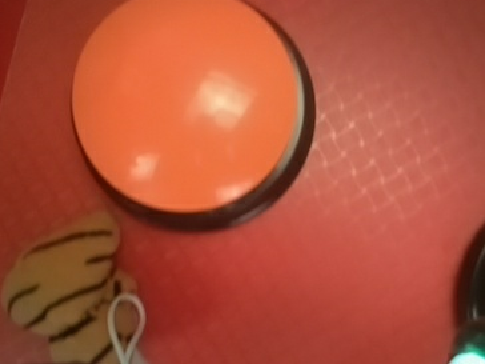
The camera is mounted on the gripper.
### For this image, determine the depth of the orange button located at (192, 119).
approximately 136 mm

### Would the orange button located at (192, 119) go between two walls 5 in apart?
yep

